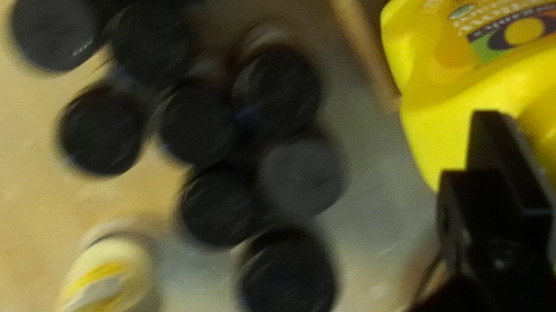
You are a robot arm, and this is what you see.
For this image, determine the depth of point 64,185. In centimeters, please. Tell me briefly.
From the viewpoint of this photo, point 64,185 is 50.0 cm away.
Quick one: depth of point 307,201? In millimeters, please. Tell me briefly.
The estimated depth of point 307,201 from the camera is 394 mm.
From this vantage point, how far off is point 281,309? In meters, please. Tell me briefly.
In camera coordinates, point 281,309 has a depth of 0.396 m.
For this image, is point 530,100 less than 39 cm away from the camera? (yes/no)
yes
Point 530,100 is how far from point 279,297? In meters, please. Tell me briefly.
From point 279,297 to point 530,100 it is 0.245 m.
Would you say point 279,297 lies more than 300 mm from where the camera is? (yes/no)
yes
